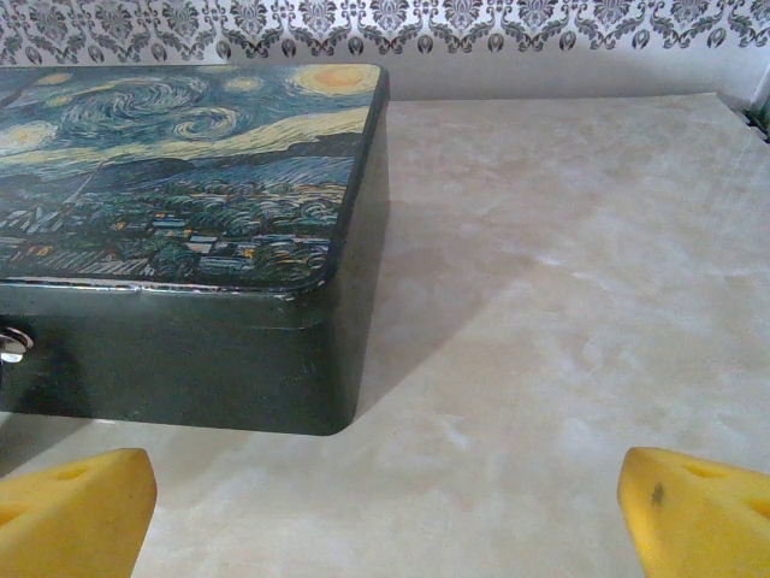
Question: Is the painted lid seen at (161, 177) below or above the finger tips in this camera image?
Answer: Above.

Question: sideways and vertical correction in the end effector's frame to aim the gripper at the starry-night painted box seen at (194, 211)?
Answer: Left by 6.6 cm; up by 2.7 cm.

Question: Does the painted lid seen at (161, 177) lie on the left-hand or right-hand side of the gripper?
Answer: Left.

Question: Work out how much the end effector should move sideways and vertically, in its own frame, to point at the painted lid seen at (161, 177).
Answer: Left by 8.6 cm; up by 3.4 cm.

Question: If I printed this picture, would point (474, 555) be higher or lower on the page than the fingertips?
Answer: Lower.

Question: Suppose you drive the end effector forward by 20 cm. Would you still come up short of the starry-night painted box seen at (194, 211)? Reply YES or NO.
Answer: NO.

